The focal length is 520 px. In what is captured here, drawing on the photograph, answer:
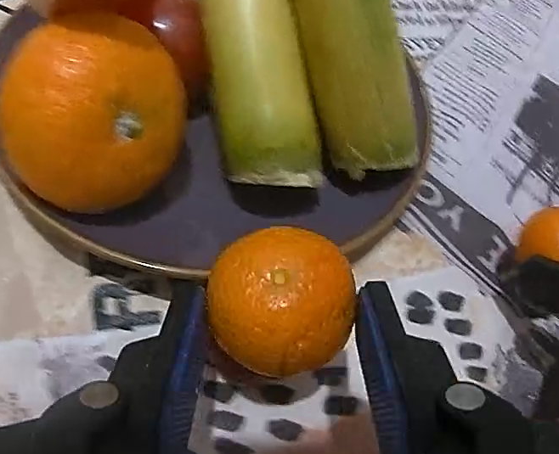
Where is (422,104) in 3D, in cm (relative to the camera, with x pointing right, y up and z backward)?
(6.4, 5.4, -22.2)

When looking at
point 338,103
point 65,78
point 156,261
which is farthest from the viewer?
point 338,103

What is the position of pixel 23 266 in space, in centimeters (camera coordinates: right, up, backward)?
(-9.0, -1.6, -16.9)

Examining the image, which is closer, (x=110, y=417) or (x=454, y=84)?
(x=110, y=417)

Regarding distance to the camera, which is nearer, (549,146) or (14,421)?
(14,421)

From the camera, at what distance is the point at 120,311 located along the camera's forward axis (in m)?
0.171

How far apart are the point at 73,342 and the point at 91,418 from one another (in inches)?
3.80

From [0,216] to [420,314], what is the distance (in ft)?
0.523

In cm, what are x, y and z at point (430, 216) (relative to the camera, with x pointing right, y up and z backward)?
(6.2, 0.3, -20.9)

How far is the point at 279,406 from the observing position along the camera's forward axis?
0.162 metres

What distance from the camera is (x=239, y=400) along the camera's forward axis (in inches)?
6.34

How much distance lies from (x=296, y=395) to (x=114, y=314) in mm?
66

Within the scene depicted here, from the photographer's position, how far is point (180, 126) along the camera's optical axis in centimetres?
16.5

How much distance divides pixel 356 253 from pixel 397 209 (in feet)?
0.073

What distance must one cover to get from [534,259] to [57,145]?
159 millimetres

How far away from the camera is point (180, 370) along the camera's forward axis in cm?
9.2

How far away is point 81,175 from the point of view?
0.144 metres

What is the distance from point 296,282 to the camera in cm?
11.7

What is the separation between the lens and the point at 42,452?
0.066 metres

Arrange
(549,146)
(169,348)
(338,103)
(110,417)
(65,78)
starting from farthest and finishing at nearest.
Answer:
(549,146)
(338,103)
(65,78)
(169,348)
(110,417)

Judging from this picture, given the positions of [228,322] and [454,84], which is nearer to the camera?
[228,322]

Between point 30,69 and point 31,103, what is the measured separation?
11mm

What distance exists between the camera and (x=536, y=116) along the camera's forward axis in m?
0.247
